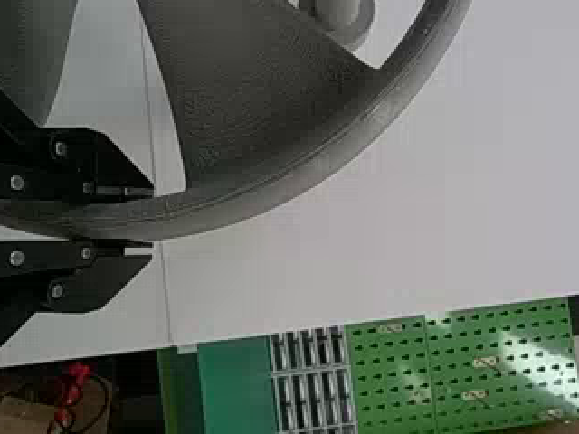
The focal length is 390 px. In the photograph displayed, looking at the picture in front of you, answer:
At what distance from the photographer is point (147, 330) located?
402 millimetres

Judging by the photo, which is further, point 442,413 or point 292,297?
point 442,413

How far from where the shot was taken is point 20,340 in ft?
1.326

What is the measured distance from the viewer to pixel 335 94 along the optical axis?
14.5cm

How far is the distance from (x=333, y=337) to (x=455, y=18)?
105.8 cm

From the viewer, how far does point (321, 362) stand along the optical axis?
1097mm

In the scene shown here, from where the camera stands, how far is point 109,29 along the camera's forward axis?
426 millimetres

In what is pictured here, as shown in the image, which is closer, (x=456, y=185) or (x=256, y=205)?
(x=256, y=205)

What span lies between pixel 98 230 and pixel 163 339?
11.88 inches

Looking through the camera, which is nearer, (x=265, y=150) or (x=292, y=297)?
(x=265, y=150)

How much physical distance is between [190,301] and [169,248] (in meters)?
0.058

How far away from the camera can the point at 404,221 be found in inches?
15.80

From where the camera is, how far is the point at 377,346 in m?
1.247

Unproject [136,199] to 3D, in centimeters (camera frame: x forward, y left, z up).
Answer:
(14.4, 5.5, 0.6)

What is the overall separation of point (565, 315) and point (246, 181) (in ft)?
4.841

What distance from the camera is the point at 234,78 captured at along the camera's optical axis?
150 mm

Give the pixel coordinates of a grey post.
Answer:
(341, 15)

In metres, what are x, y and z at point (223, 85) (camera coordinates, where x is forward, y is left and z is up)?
(0.151, 0.025, 0.050)
